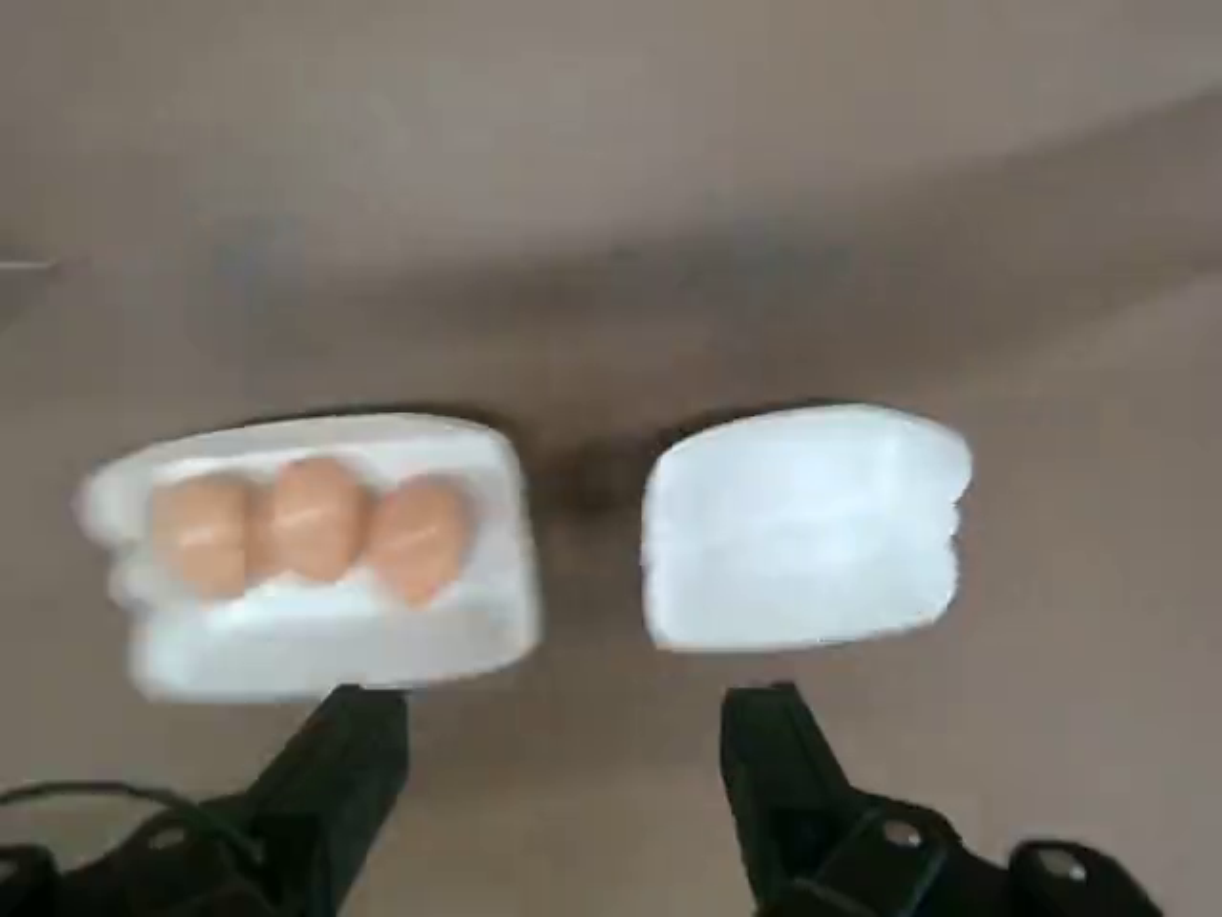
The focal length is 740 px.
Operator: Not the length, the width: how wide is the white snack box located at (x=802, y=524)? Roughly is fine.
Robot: ~15cm
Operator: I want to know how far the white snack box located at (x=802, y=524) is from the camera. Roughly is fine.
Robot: ~34cm
